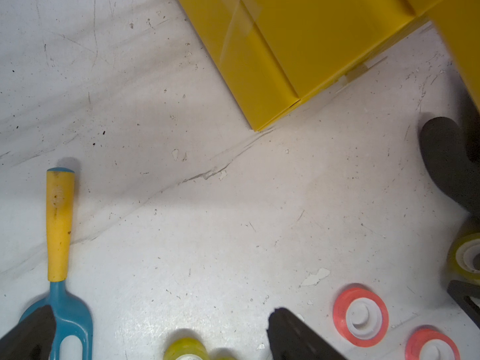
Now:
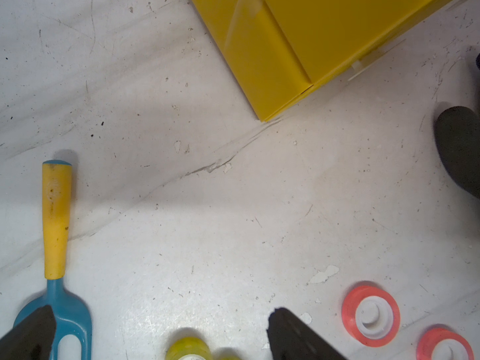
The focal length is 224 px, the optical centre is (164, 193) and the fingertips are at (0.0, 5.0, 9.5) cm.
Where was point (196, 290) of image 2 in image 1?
[193, 292]
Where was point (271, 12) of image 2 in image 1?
[261, 33]
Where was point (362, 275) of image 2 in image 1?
[352, 278]
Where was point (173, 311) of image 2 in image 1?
[171, 312]
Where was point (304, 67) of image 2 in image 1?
[292, 83]
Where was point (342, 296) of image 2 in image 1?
[333, 298]
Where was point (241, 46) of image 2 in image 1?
[234, 62]
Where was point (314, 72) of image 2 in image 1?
[301, 88]
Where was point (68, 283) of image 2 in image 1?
[70, 286]
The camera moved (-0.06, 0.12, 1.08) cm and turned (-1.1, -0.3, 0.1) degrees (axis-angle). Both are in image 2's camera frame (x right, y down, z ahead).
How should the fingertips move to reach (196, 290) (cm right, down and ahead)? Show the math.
In image 1: (193, 292)
Lens distortion: small
With the camera's turn undone = (193, 292) rotated by (1.1, 0.3, -0.1) degrees = (194, 287)
Parallax in y = 287 - 290 = -3 px, too small to triangulate
Depth: about 22.5 cm
Right of the camera: about 3.2 cm
Down from the camera: about 9.1 cm
Offset = (right, down, depth) - fingertips = (3.2, 9.1, 22.5) - (0.0, 5.0, 9.5) = (3.2, 4.1, 13.0) cm
Is that point where the fingertips would close? no
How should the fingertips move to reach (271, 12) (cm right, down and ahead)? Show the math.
In image 1: (261, 33)
Lens distortion: small
With the camera's turn undone = (261, 33) rotated by (1.1, 0.3, -0.1) degrees = (263, 26)
Parallax in y = 26 - 12 = 14 px
Pixels from centre = 26 - 193 = -167 px
Depth = (focal length * move down - pixels from centre * move ahead) / parallax = (224 * 0.12 - (-167) * 1.08) / 14 = (26.88 - (-180.36)) / 14 = 207.24 / 14 = 14.8 cm
Right of the camera: about 7.1 cm
Down from the camera: about -11.2 cm
Offset = (right, down, depth) - fingertips = (7.1, -11.2, 14.8) - (0.0, 5.0, 9.5) = (7.1, -16.2, 5.3) cm
Is that point where the fingertips would close? no
